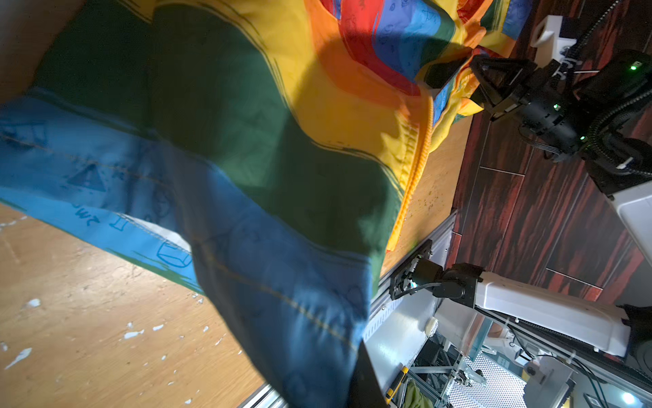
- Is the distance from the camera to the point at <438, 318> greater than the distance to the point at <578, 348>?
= Yes
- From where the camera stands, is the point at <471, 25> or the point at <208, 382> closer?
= point at <208, 382>
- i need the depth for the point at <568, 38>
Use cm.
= 33.7
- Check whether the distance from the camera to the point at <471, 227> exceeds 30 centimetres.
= Yes
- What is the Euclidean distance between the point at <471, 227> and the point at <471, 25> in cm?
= 57.1
